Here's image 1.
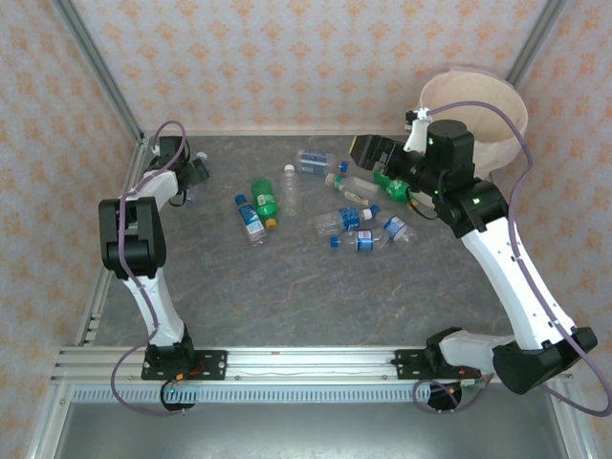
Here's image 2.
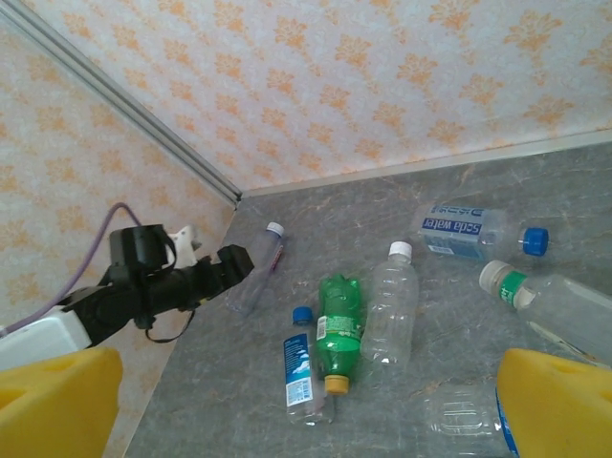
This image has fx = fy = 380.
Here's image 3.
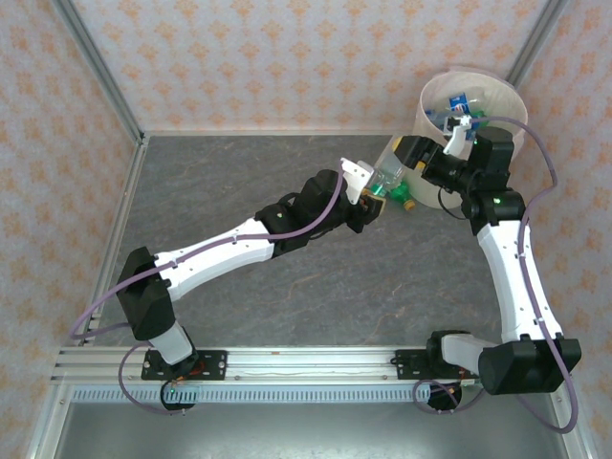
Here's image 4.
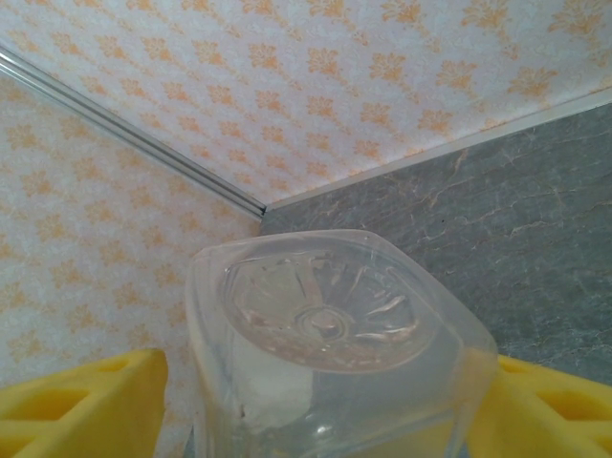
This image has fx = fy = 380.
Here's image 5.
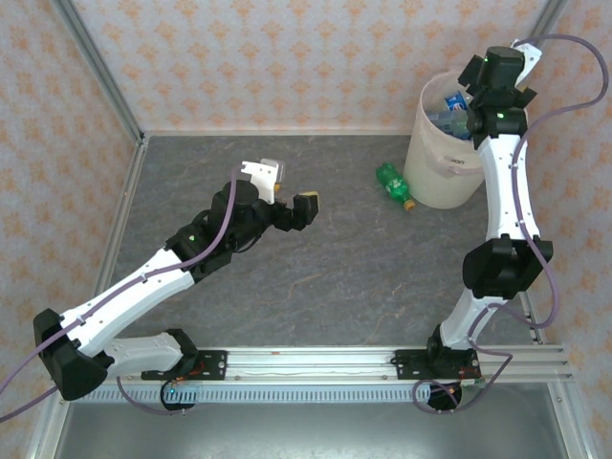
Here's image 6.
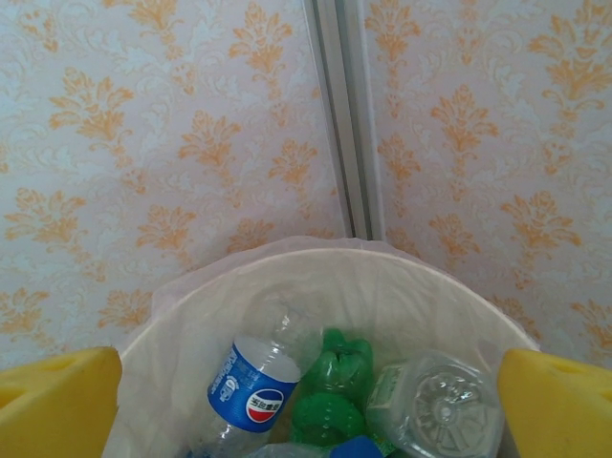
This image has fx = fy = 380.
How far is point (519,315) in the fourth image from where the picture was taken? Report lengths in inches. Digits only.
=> 15.7
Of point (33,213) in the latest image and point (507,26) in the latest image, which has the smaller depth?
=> point (507,26) in the latest image
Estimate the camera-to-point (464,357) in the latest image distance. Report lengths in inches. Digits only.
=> 10.1
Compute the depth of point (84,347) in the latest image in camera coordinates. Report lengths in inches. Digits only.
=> 14.4
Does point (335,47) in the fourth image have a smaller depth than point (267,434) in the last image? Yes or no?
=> no
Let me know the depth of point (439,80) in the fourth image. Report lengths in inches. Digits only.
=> 20.5
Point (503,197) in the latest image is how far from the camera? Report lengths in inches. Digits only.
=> 11.4
